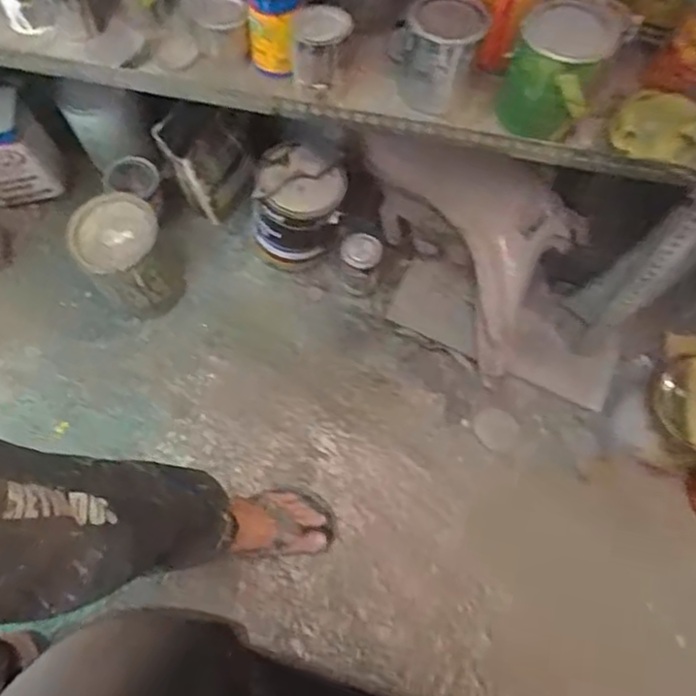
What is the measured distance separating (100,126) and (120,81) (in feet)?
1.484

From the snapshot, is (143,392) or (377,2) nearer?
(377,2)

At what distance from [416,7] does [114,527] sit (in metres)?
0.762

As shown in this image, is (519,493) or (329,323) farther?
(329,323)

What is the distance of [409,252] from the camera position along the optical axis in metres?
1.343

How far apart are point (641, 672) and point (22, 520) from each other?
97.1 cm

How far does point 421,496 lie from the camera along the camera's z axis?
1.199m

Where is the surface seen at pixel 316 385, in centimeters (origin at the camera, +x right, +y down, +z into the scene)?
(-6.3, 7.3, 129.5)

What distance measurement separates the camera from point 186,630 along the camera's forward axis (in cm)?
54.3

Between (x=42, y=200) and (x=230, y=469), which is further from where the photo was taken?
(x=42, y=200)

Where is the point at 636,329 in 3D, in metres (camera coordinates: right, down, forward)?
(0.554, -0.038, 1.306)

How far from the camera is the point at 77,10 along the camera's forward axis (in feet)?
2.886

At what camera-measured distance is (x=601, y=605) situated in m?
1.143

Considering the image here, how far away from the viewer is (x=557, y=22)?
792 mm

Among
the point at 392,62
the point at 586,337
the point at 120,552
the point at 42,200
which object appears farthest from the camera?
the point at 42,200

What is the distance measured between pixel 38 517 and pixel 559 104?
743mm

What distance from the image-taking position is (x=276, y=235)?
1.292 metres

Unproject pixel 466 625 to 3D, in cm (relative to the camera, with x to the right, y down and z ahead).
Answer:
(19.2, 45.5, 112.2)

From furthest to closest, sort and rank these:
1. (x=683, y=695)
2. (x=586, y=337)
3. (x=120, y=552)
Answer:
(x=586, y=337)
(x=683, y=695)
(x=120, y=552)

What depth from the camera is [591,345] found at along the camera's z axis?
1.270 m

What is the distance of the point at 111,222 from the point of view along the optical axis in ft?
3.909

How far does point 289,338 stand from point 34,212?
651mm

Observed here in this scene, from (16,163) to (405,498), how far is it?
101.5 cm
